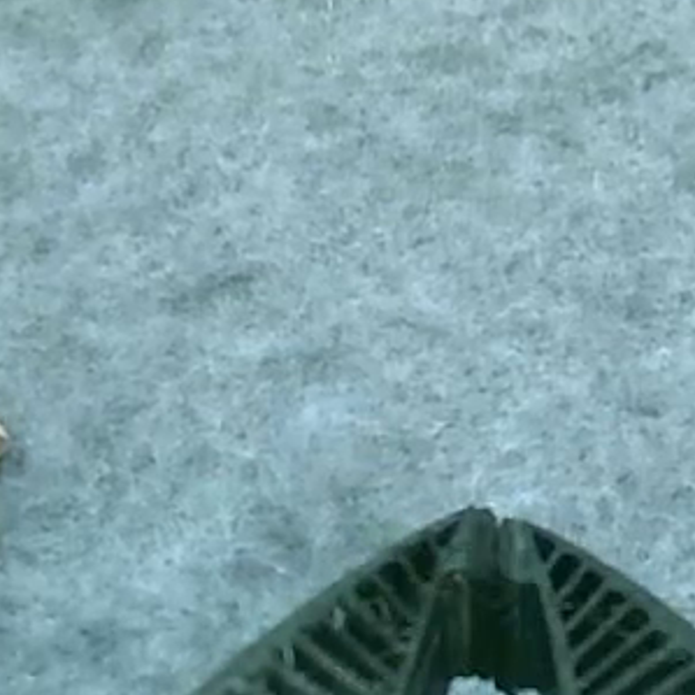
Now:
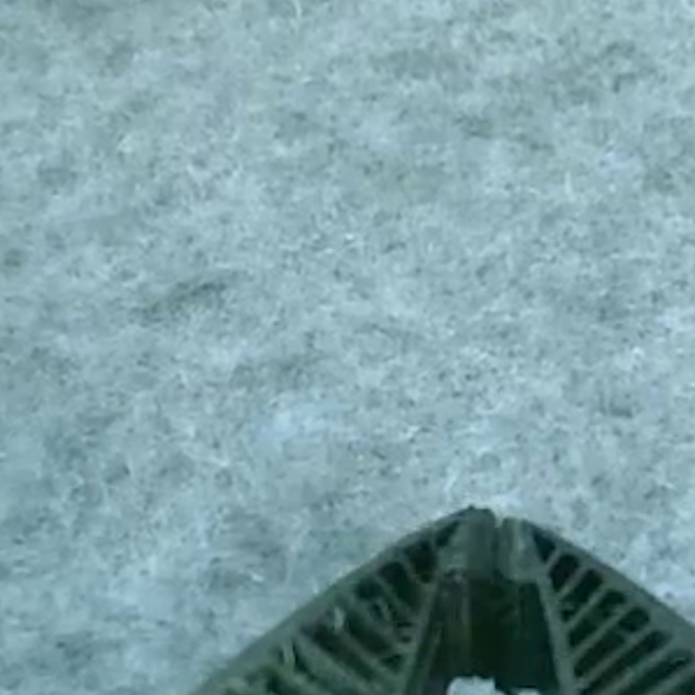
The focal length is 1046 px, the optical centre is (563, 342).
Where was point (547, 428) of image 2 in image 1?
[573, 426]
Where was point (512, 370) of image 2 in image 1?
[539, 368]
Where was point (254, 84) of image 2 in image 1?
[284, 77]
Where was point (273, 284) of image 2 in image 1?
[301, 277]
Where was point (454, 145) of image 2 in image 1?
[484, 141]
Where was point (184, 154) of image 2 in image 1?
[214, 145]
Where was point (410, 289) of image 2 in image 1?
[437, 284]
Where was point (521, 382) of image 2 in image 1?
[548, 379]
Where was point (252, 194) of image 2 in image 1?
[281, 186]
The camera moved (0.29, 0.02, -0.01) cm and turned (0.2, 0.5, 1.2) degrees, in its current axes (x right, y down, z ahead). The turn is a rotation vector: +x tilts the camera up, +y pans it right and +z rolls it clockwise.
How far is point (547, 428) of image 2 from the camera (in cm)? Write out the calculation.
Same point in image 1: (573, 426)
Lens distortion: small
With the camera's turn undone = (573, 426) rotated by (-0.2, -0.5, -1.2) degrees = (566, 430)
Parallax in x = 566 - 547 = 19 px
Pixels from centre = 566 - 563 = 3 px
Depth = (focal length · move right - pixels from centre · move ahead) / parallax = (1046 · 0.29 - 3 · (-0.01)) / 19 = (303.34 - (-0.03)) / 19 = 303.37 / 19 = 16.0 cm
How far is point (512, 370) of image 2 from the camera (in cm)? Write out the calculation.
Same point in image 1: (539, 368)
Lens distortion: small
With the camera's turn undone = (539, 368) rotated by (-0.2, -0.5, -1.2) degrees = (530, 372)
Parallax in x = 530 - 512 = 18 px
Pixels from centre = 530 - 563 = -33 px
Depth = (focal length · move right - pixels from centre · move ahead) / parallax = (1046 · 0.29 - (-33) · (-0.01)) / 18 = (303.34 - 0.33) / 18 = 303.01 / 18 = 16.8 cm
